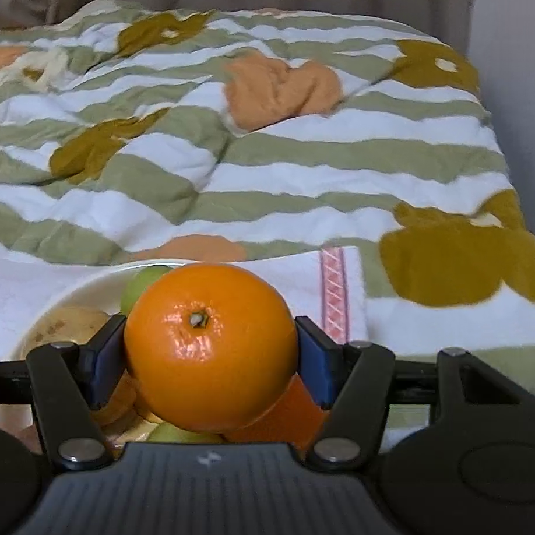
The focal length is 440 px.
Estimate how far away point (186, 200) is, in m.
0.634
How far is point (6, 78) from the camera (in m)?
0.900
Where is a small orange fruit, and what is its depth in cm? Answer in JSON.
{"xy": [209, 337], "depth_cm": 11.2}
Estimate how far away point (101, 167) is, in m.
0.667
